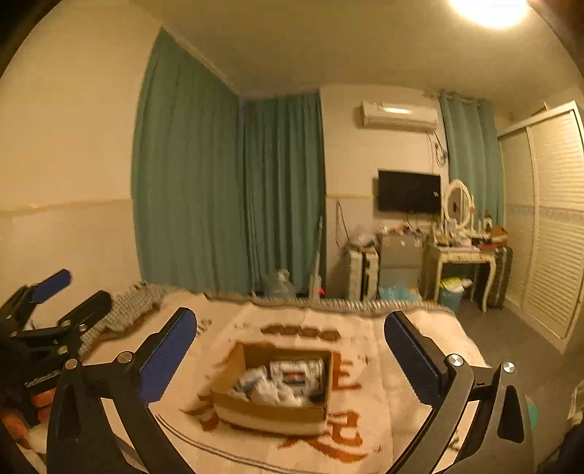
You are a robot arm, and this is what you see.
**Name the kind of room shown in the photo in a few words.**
a bedroom

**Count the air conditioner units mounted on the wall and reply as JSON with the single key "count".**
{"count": 1}

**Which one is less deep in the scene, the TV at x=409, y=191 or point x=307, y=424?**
Point x=307, y=424

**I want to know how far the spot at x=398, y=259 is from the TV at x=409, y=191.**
0.73 meters

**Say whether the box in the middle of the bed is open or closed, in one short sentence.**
The box is open.

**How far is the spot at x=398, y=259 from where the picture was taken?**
1.89 meters

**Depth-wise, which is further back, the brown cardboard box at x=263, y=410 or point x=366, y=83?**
Point x=366, y=83

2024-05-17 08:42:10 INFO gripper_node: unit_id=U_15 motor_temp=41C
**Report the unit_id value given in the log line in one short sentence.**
The unit_id is U_15.

